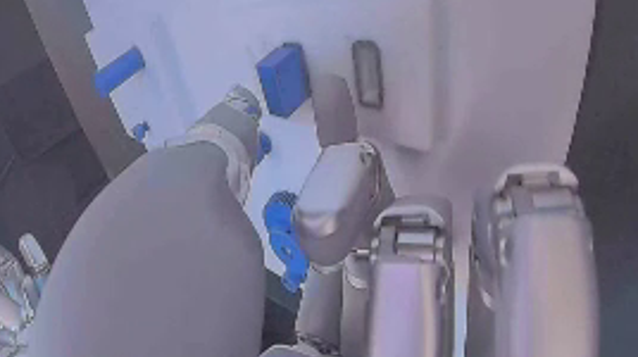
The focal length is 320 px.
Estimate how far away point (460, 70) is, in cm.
10.3
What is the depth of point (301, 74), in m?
0.139
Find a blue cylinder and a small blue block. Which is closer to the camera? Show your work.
Blue cylinder: at (124, 67), depth ≈ 21.7 cm
Small blue block: at (282, 74), depth ≈ 13.1 cm
Comparison: 13.1 < 21.7
Answer: small blue block
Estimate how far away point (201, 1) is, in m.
0.168
